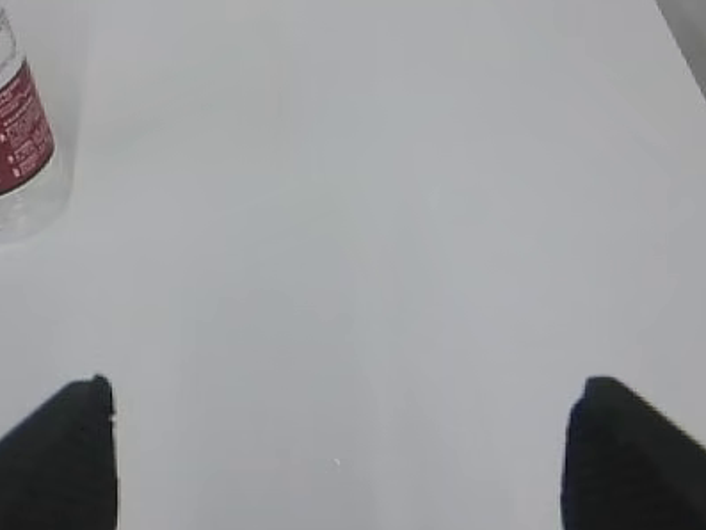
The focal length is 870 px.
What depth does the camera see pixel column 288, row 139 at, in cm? 47.3 cm.
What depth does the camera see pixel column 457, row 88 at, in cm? 50.5 cm.
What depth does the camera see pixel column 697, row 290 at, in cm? 42.0 cm.
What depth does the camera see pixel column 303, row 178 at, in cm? 45.5 cm.
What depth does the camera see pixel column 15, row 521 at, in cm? 8.5 cm.
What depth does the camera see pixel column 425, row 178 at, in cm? 45.9 cm.
